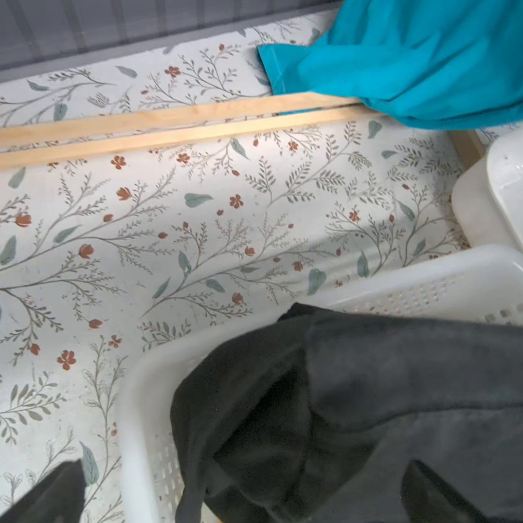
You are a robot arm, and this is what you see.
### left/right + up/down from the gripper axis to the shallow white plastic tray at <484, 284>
In the gripper's frame, pointing the fingers straight at the shallow white plastic tray at <484, 284> calls for a shift of 21.7 cm right and 3.8 cm down.

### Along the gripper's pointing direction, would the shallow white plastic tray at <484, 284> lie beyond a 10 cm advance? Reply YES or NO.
YES.

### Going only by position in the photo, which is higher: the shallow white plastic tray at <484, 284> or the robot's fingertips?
The shallow white plastic tray at <484, 284> is higher in the photo.

